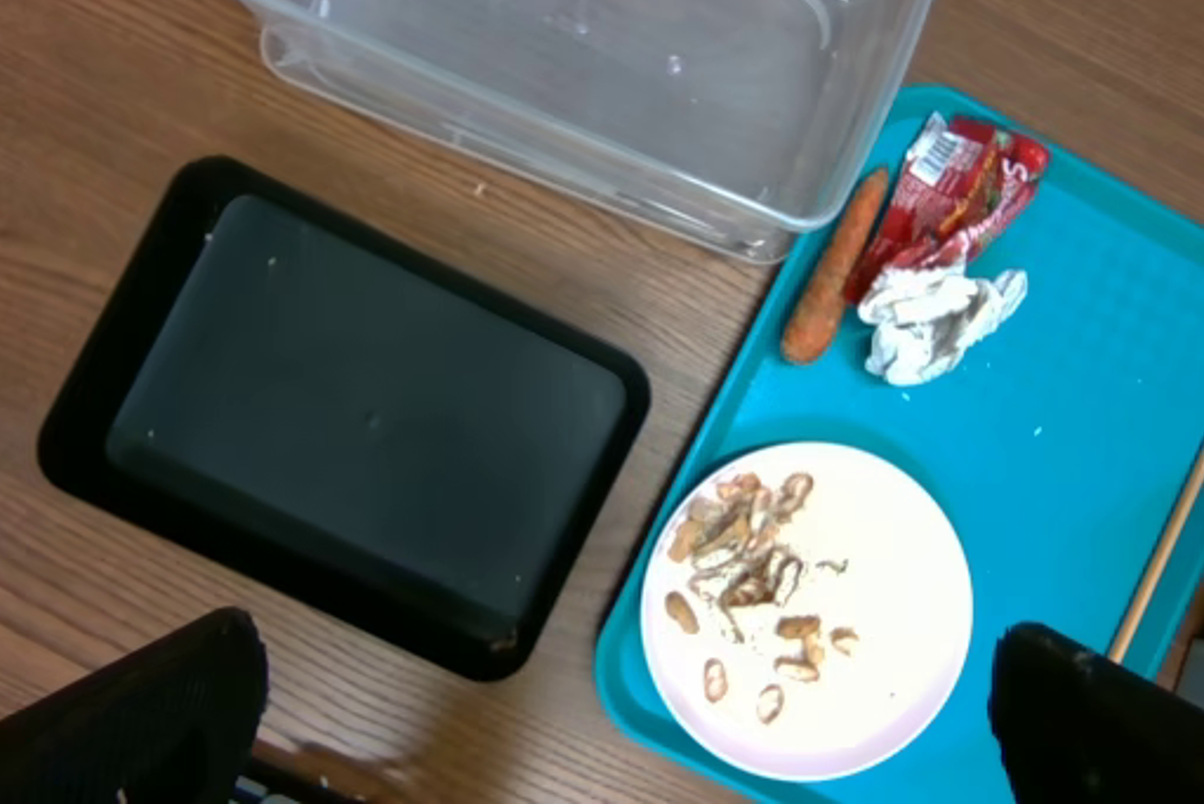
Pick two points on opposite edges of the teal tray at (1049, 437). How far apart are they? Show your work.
True size: about 30.3 cm
Opposite edges: (724, 385), (1183, 606)
Size in pixels = sqrt((1183 - 724)^2 + (606 - 385)^2) = 509 px
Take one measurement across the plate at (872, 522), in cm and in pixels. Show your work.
True size: about 18.5 cm
Opposite edges: (642, 611), (971, 611)
Size in pixels = 971 - 642 = 329 px
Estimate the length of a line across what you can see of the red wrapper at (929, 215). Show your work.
True size: about 5.8 cm
Opposite edges: (893, 199), (987, 243)
Size in pixels = sqrt((987 - 893)^2 + (243 - 199)^2) = 104 px
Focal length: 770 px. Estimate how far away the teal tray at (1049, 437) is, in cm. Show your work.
Distance = focal length * true size / size in pixels = 770 * 30.3 / 509 = 45.8 cm
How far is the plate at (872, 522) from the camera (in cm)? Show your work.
Distance = focal length * true size / size in pixels = 770 * 18.5 / 329 = 43.3 cm
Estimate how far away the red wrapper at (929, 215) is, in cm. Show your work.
Distance = focal length * true size / size in pixels = 770 * 5.8 / 104 = 42.9 cm
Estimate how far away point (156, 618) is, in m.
0.412
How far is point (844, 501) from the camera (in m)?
0.434
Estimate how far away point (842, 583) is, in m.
0.431
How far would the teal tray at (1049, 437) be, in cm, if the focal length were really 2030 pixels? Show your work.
Distance = focal length * true size / size in pixels = 2030 * 30.3 / 509 = 120.8 cm
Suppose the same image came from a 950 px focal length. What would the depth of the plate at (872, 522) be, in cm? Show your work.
Distance = focal length * true size / size in pixels = 950 * 18.5 / 329 = 53.4 cm
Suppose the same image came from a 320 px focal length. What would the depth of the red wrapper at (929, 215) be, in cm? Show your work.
Distance = focal length * true size / size in pixels = 320 * 5.8 / 104 = 17.8 cm
